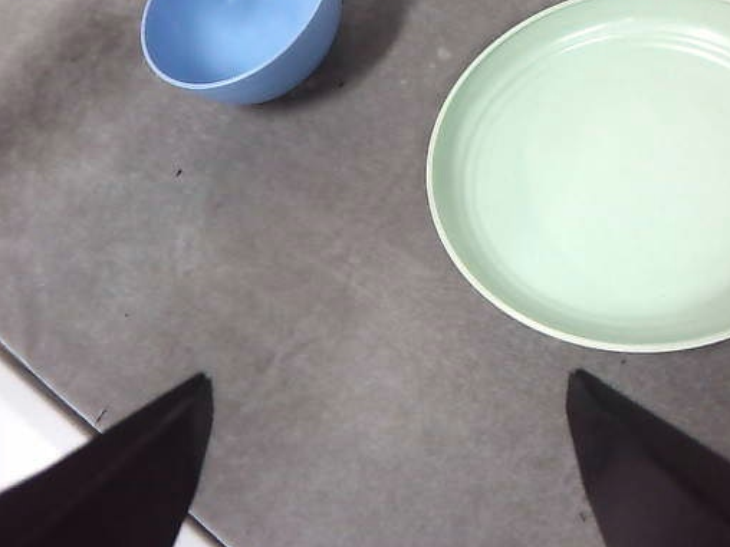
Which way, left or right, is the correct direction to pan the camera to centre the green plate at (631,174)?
right
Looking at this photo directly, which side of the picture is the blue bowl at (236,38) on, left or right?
left
